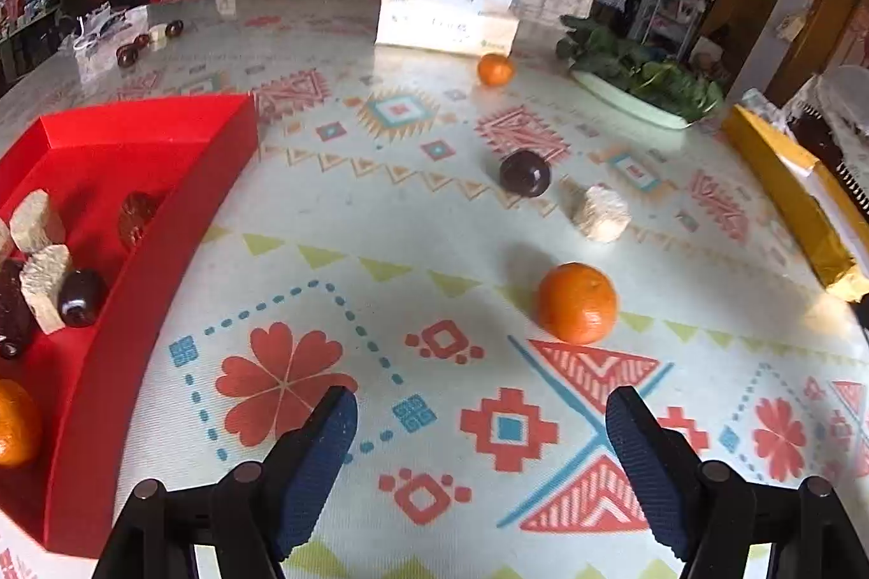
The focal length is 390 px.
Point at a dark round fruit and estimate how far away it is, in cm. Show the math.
Position in the image: (525, 172)
Edges: (499, 164), (550, 182)
Size in the image = √((550 − 499)² + (182 − 164)²) = 54 px
Actual size ≈ 3.0 cm
Distance = focal length × actual size ÷ size in the image = 390 × 3.0 ÷ 54 = 21.7 cm
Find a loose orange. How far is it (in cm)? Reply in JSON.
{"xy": [578, 302], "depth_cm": 15.0}
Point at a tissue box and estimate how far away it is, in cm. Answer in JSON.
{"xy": [449, 19], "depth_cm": 31.6}
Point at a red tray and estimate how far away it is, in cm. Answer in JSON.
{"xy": [159, 213], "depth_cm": 11.2}
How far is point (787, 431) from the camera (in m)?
0.163
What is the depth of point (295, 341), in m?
0.138
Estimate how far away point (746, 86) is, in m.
2.199
